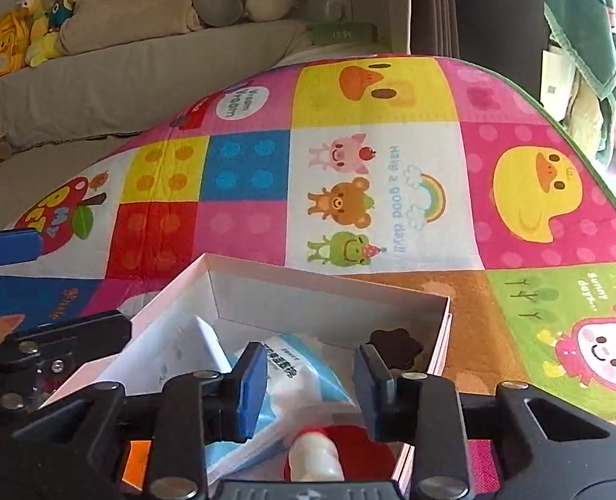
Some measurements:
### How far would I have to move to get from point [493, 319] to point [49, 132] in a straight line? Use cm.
142cm

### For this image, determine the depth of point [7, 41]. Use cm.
132cm

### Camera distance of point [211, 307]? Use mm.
363mm

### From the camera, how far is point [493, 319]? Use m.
0.37m

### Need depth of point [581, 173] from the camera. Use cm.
47cm

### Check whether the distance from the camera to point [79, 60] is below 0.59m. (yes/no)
No

